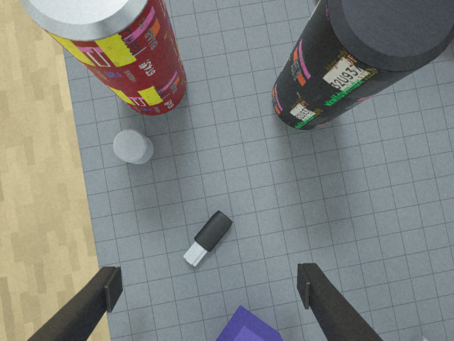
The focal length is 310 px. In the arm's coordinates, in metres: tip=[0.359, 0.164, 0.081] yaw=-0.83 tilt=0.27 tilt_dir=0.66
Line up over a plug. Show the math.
Plug: pixel (208, 237)
Spot straight below the gripper: (212, 252)
Gap right in the picture: about -0.003 m
Gap up in the picture: about 0.013 m
Picture right, in the arm's axes = (cos(yaw), sin(yaw)) = (cos(-0.83), sin(-0.83)) = (0.675, -0.738)
Picture up, in the arm's axes = (-sin(yaw), cos(yaw)) = (0.738, 0.675)
Move = gap right * picture right + gap up * picture up = -0.003 * (0.675, -0.738) + 0.013 * (0.738, 0.675) = (0.008, 0.011) m
Target = tip + move = (0.359, 0.164) + (0.008, 0.011) = (0.367, 0.175) m
Distance to move = sqrt(0.008^2 + 0.011^2) = 0.014 m
Already lined up (within 0.02 m)? 0.014 < 0.02, so yes
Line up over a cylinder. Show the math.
Cylinder: pixel (133, 146)
Spot straight below the gripper: (212, 252)
Gap right in the picture: about -0.054 m
Gap up in the picture: about 0.080 m
Picture right, in the arm's axes = (cos(yaw), sin(yaw)) = (cos(-0.83), sin(-0.83)) = (0.675, -0.738)
Picture up, in the arm's axes = (-sin(yaw), cos(yaw)) = (0.738, 0.675)
Move = gap right * picture right + gap up * picture up = -0.054 * (0.675, -0.738) + 0.080 * (0.738, 0.675) = (0.023, 0.094) m
Target = tip + move = (0.359, 0.164) + (0.023, 0.094) = (0.382, 0.258) m
Distance to move = sqrt(0.023^2 + 0.094^2) = 0.097 m
Already lined up (within 0.02 m)? 0.097 >= 0.02, so no
